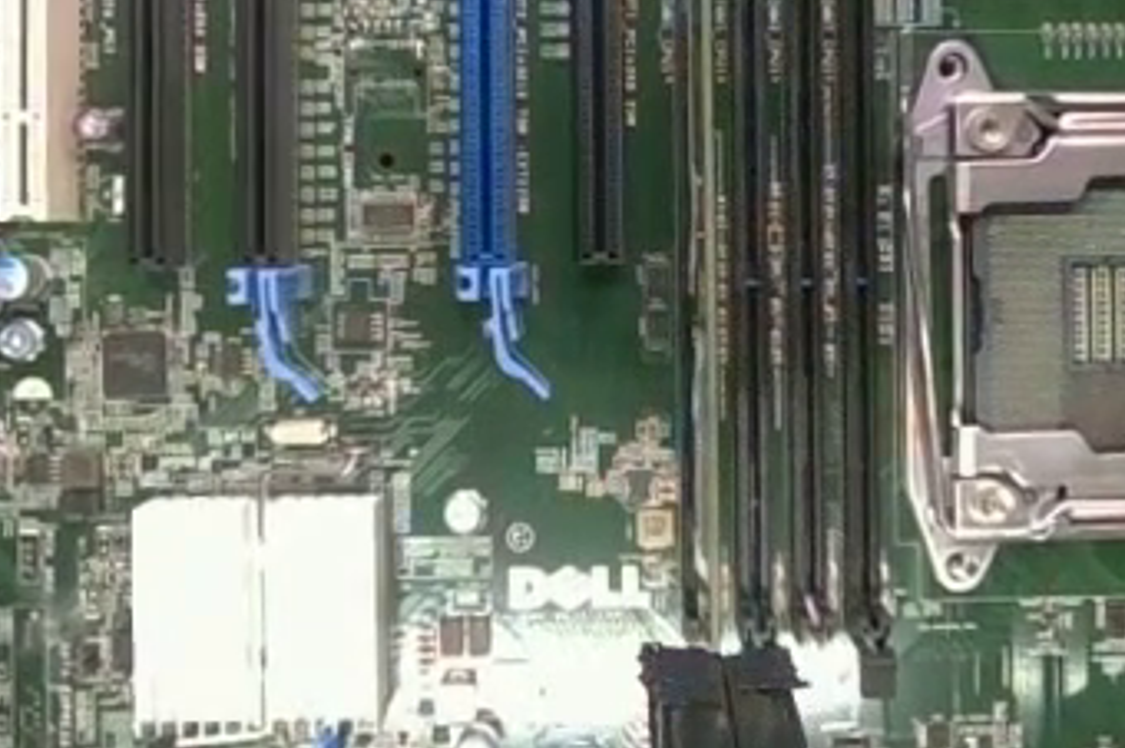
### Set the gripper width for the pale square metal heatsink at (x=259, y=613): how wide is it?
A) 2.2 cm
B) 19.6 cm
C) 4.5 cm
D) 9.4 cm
C

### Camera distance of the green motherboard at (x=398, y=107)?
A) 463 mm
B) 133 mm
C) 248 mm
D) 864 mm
C

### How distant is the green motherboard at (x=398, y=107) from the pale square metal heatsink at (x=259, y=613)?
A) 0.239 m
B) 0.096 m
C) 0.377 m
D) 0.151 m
B

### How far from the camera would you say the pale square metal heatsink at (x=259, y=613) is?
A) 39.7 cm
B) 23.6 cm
B

